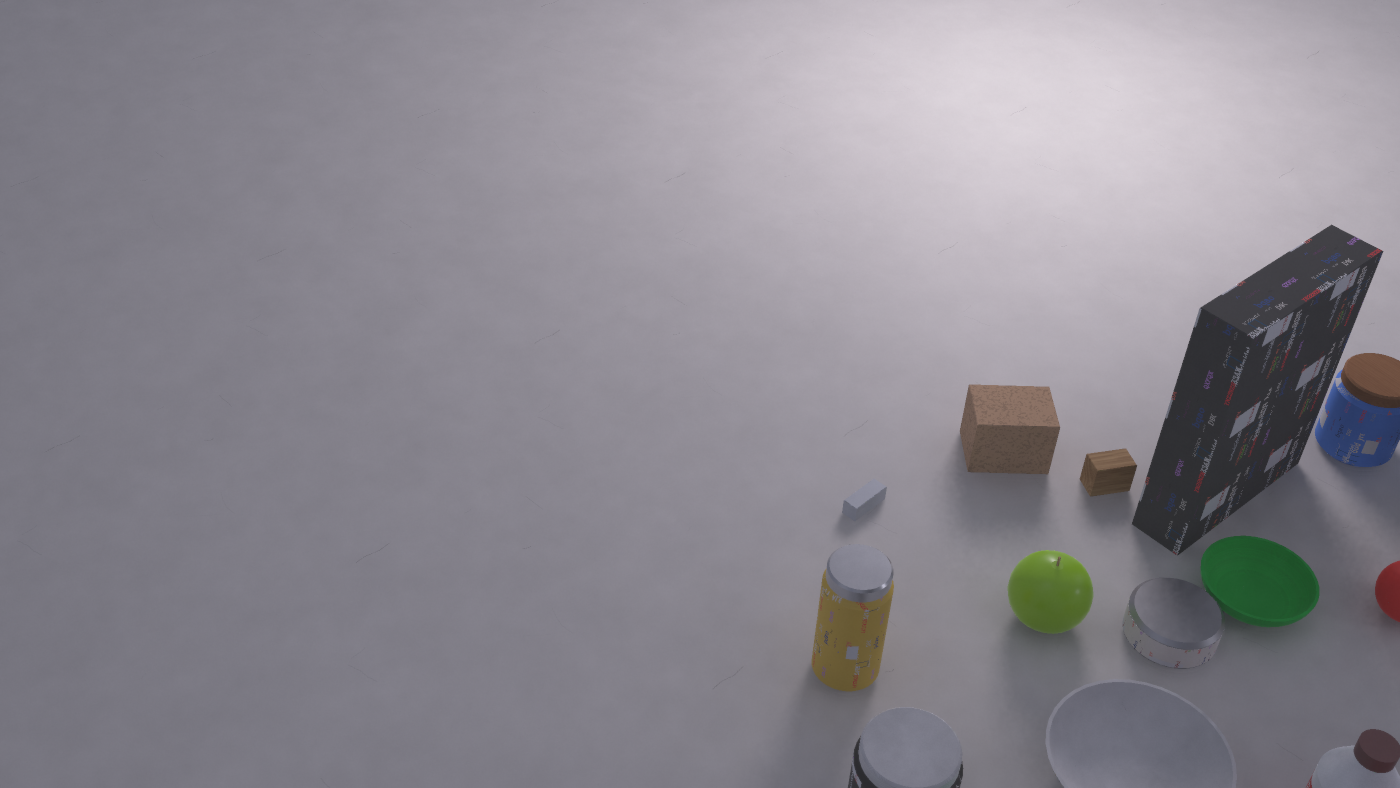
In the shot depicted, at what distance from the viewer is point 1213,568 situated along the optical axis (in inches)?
56.71

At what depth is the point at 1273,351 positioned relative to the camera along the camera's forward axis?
1344mm

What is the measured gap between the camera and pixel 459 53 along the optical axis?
2.169 meters

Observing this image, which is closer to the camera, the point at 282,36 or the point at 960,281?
the point at 960,281

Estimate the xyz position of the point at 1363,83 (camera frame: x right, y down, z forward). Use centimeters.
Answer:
(95.7, -44.8, 219.9)

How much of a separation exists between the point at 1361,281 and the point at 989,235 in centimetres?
53.9

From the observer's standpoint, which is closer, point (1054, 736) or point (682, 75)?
point (1054, 736)

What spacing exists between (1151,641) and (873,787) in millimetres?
356

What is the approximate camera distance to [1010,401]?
5.030 ft

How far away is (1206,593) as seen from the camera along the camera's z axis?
1.385m

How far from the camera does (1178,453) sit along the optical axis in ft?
4.634

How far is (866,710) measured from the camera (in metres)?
1.315

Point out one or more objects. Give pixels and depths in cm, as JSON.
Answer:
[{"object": "bowl", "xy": [1259, 581], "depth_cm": 144.2}, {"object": "block", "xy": [1108, 472], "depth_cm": 150.8}]

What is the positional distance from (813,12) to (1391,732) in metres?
1.383

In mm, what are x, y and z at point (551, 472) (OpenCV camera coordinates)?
(-149, 79, 1525)

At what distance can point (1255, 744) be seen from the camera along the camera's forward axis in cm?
130.3

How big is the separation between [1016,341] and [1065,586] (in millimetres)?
434

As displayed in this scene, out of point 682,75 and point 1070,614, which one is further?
point 682,75
